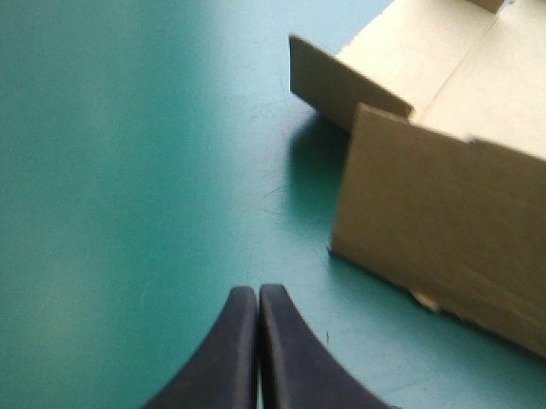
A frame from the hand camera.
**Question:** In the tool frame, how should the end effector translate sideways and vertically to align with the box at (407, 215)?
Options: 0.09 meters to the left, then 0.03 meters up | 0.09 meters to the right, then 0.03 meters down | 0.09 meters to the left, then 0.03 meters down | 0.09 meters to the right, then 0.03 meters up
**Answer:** 0.09 meters to the right, then 0.03 meters down

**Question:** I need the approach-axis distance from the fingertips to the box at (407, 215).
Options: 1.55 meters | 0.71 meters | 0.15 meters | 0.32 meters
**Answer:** 0.15 meters

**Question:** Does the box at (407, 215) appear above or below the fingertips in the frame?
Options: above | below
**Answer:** above

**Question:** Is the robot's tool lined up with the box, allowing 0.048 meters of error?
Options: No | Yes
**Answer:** No

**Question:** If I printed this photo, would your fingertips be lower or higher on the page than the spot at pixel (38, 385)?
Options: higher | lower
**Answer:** higher

